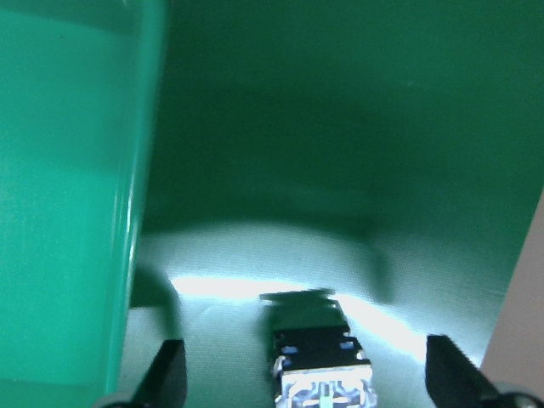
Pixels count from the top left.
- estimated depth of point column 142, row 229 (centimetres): 15
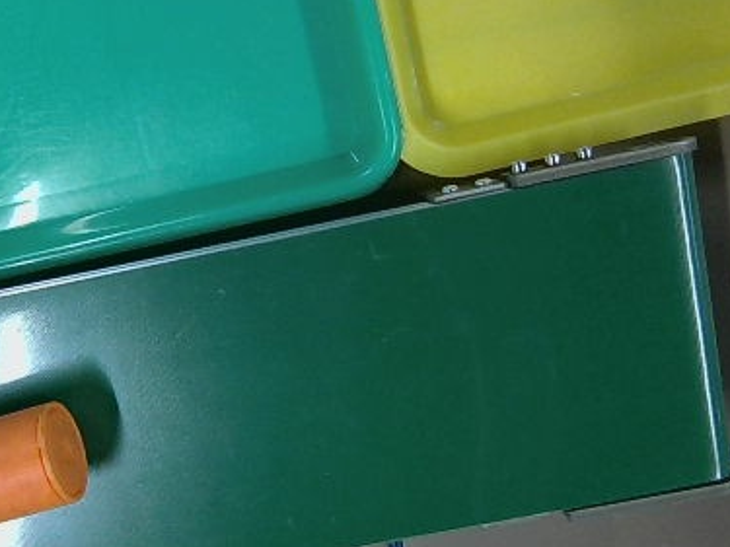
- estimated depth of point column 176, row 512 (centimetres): 41
